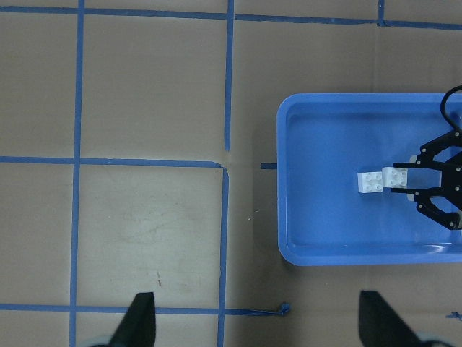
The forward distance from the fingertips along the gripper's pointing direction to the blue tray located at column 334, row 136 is 40 centimeters.
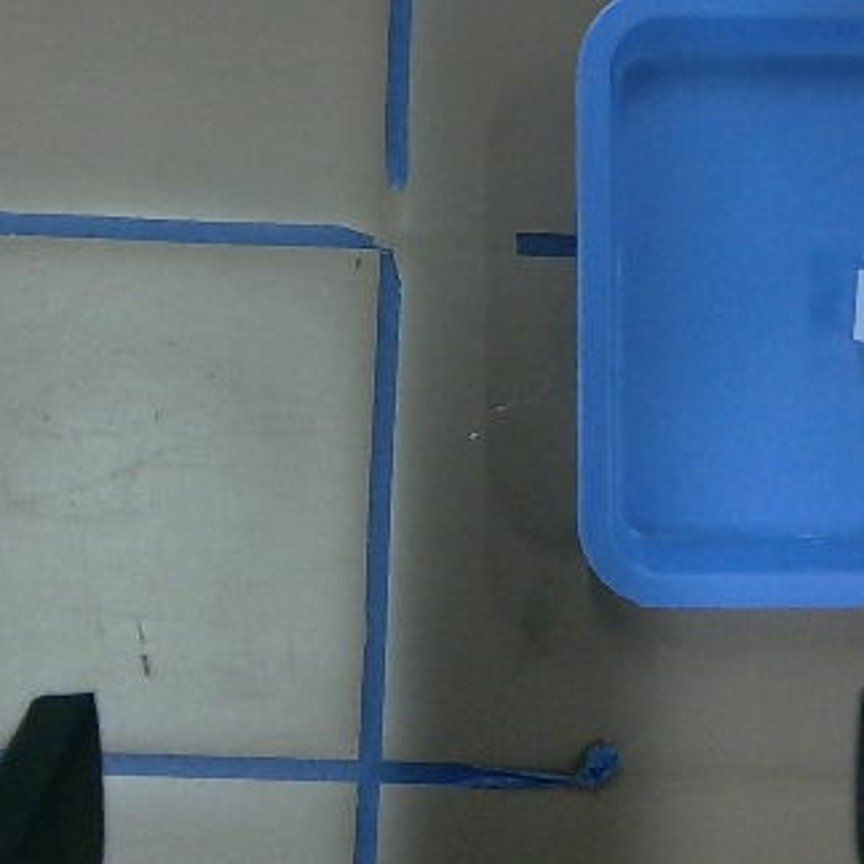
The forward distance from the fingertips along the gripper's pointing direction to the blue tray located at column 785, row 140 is 41 centimeters.
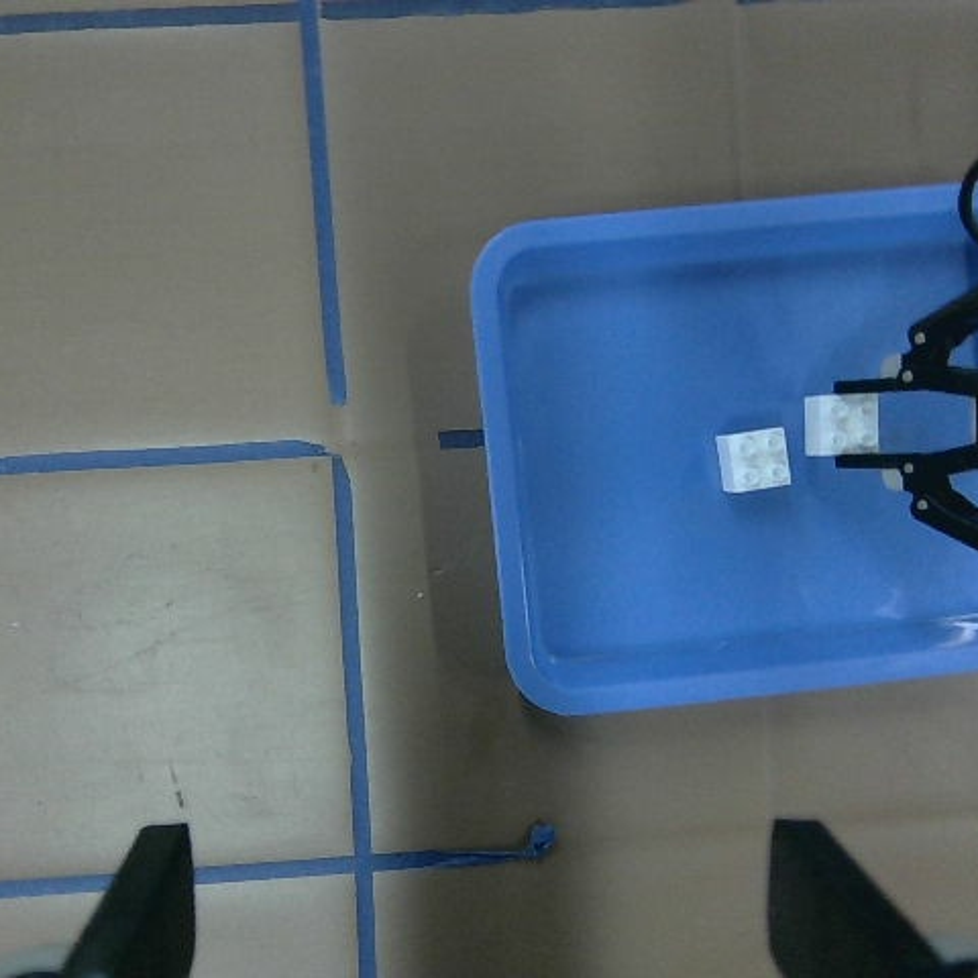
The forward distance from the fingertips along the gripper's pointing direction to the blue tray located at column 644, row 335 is 40 centimeters.
